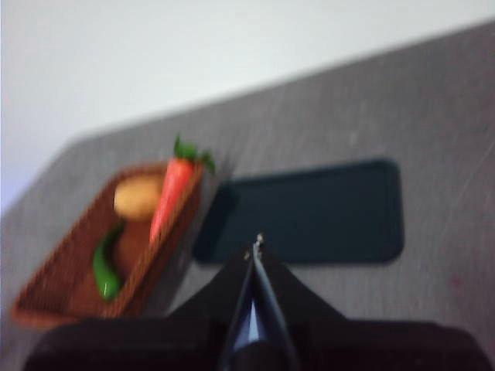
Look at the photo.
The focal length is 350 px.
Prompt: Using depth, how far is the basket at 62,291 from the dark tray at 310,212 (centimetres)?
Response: 36.7 cm

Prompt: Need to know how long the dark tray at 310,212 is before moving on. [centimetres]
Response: 27.1 cm

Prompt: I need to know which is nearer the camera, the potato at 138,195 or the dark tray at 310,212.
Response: the dark tray

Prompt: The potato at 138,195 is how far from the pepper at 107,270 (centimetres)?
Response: 11.3 cm

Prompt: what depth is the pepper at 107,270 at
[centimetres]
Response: 48.3 cm

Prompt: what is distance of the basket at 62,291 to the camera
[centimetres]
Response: 49.7 cm

